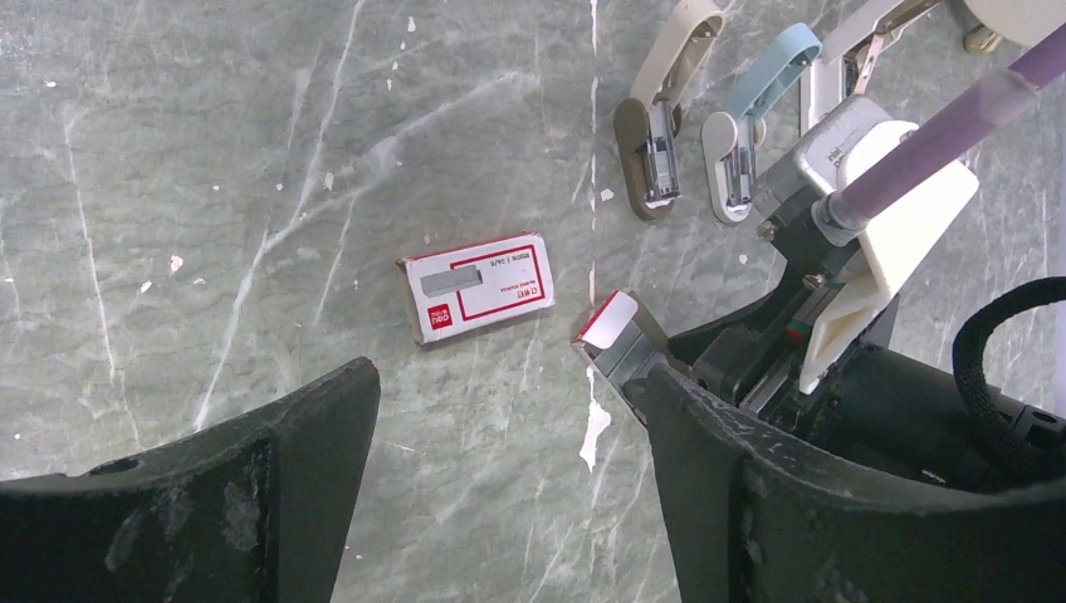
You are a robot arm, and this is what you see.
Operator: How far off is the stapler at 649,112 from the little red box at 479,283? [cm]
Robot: 12.8
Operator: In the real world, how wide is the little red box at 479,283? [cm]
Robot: 3.6
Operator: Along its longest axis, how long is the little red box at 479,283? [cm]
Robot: 7.0
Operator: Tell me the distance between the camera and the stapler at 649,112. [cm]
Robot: 28.2
